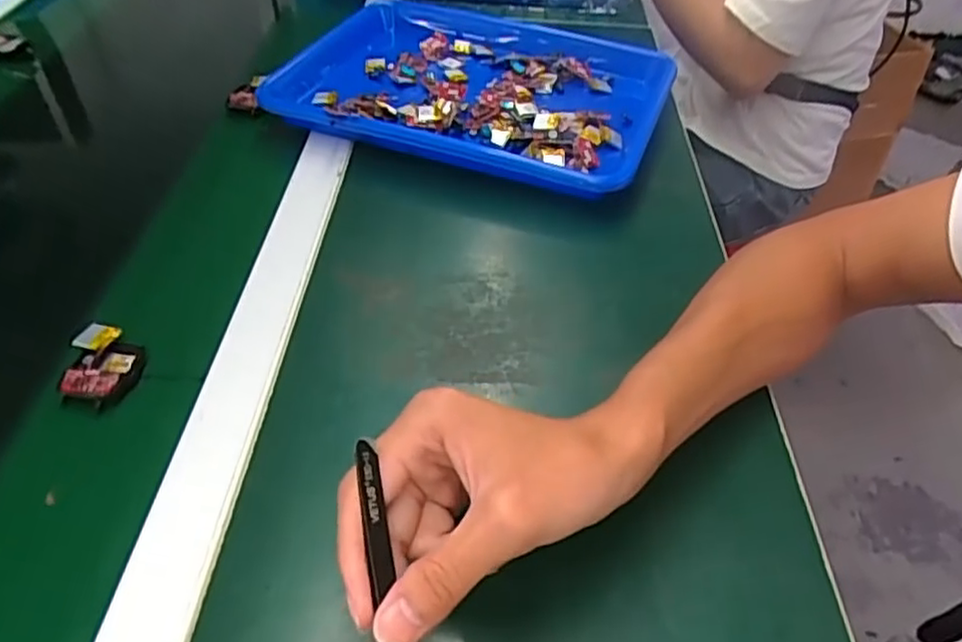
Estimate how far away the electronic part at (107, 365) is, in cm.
40.8
